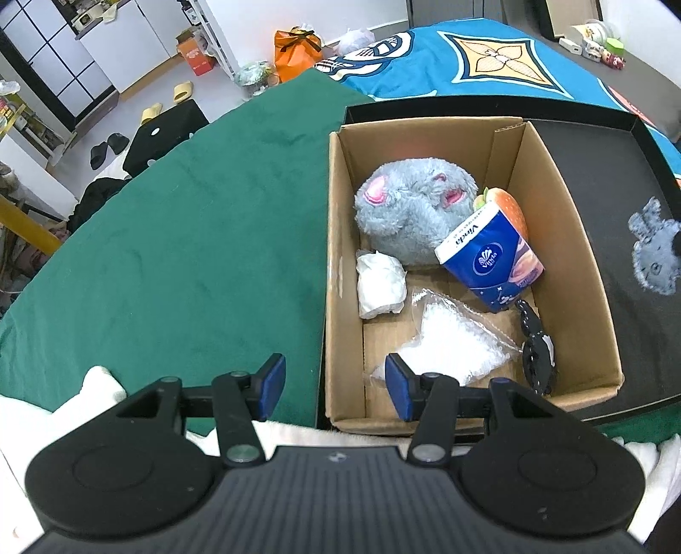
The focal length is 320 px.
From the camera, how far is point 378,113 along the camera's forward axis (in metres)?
0.34

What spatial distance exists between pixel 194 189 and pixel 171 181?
0.06m

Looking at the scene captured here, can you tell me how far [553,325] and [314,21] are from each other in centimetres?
148.1

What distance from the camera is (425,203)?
0.627 ft

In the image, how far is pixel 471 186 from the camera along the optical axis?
0.688 ft

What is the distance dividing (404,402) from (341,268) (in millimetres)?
102

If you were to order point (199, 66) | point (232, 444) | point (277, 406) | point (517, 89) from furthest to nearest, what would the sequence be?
point (199, 66), point (517, 89), point (277, 406), point (232, 444)

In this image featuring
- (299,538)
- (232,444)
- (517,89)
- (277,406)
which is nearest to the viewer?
(299,538)

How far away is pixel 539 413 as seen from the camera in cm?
7.0

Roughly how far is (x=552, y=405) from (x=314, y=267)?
242mm

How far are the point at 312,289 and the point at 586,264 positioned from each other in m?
0.22

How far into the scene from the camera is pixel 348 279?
197mm

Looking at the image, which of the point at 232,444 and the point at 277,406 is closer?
the point at 232,444

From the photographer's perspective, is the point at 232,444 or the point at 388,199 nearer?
the point at 232,444

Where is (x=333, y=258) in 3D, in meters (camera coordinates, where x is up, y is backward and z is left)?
(0.014, -0.169, 0.001)

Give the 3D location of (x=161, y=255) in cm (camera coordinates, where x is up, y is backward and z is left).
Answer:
(3.7, -35.2, 21.7)

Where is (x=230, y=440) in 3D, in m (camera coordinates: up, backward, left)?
(-0.035, -0.063, 0.024)

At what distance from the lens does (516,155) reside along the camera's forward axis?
208 millimetres

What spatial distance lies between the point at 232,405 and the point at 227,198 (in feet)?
1.08

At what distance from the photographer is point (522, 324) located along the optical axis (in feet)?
0.58

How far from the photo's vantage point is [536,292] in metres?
0.21

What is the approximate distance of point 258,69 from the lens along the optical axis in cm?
103.8

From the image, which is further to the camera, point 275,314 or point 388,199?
point 275,314
